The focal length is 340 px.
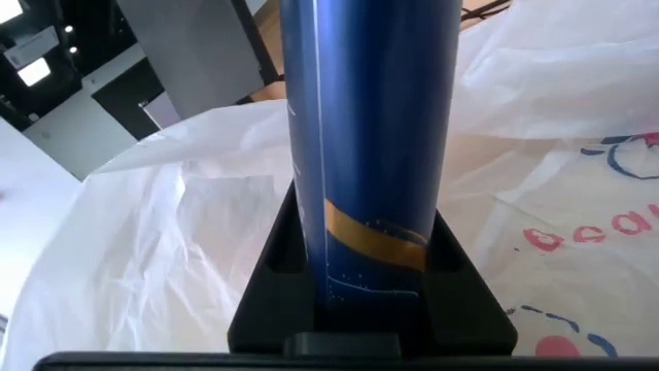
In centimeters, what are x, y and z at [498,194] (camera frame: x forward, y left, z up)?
(22.1, -11.3, -0.6)

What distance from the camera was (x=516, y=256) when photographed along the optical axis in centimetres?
18.4

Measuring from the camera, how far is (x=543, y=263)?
176 millimetres

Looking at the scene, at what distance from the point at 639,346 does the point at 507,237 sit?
0.074m

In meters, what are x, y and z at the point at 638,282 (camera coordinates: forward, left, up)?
(0.153, -0.143, -0.045)

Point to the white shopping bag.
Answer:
(196, 215)

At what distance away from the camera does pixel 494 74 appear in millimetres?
211

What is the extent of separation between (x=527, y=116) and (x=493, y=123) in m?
0.020

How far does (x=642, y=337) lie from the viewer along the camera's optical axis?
5.39 inches

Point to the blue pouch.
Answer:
[373, 134]

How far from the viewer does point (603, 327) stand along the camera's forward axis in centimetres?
14.4

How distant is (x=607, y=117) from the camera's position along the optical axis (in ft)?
0.575

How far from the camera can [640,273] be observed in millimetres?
155

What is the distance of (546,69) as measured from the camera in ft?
0.623

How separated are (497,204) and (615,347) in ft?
0.322
